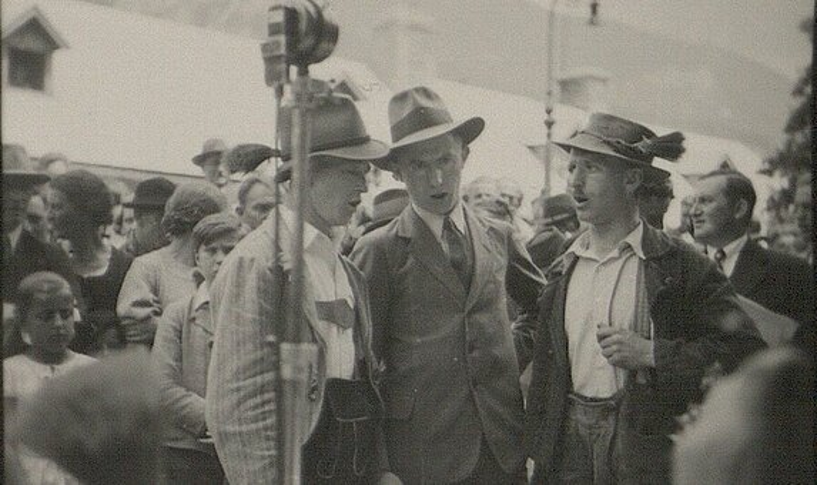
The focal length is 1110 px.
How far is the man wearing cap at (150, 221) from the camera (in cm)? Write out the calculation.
Opposite edges: (153, 176), (140, 255)
Actual size ≈ 25.6 cm
Size in pixels = √((153 - 140)² + (255 - 176)²) = 80 px
Depth = focal length · actual size / size in pixels = 1110 · 25.6 / 80 = 355.2 cm
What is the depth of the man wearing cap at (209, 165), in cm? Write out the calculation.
Opposite edges: (218, 137), (218, 186)
Actual size ≈ 15.6 cm
Size in pixels = 186 - 137 = 49 px
Depth = focal length · actual size / size in pixels = 1110 · 15.6 / 49 = 353.4 cm
